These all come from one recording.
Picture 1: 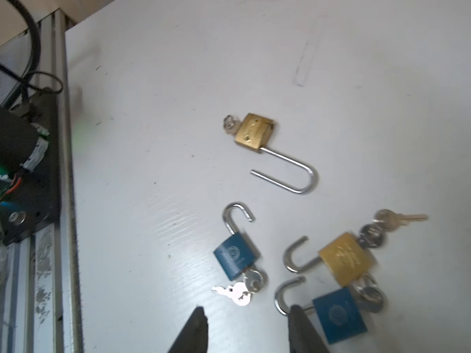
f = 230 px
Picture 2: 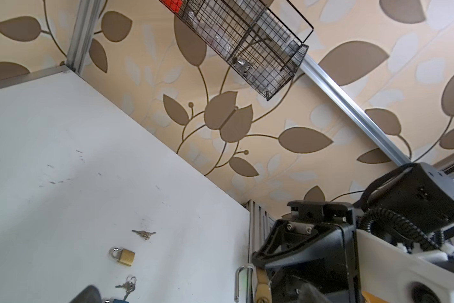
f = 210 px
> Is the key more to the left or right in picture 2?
left
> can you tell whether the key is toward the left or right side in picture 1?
right
